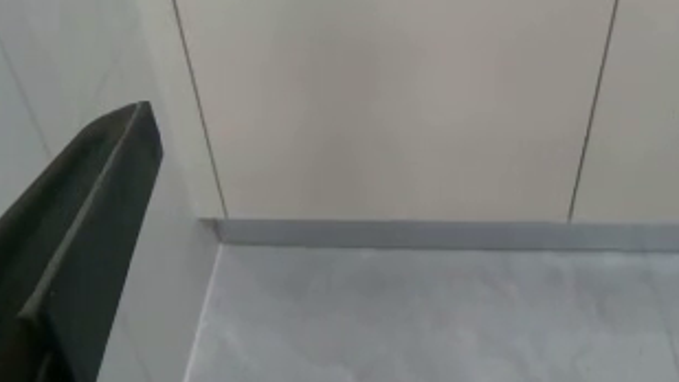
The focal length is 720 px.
Of the surface at (110,9) and the surface at (260,95), the lower depth value goes to the surface at (110,9).
The range from the camera to the surface at (416,321) is 814 millimeters.
In camera coordinates, the surface at (488,332) has a depth of 801 millimeters.
The surface at (638,330) is at a depth of 793 millimeters.
The surface at (636,58) sits 627 millimeters from the camera.
The z-distance from the camera to the surface at (412,16) is 612 millimeters.
As the crow flies, the surface at (636,58) to the surface at (638,330) is 328 millimeters.
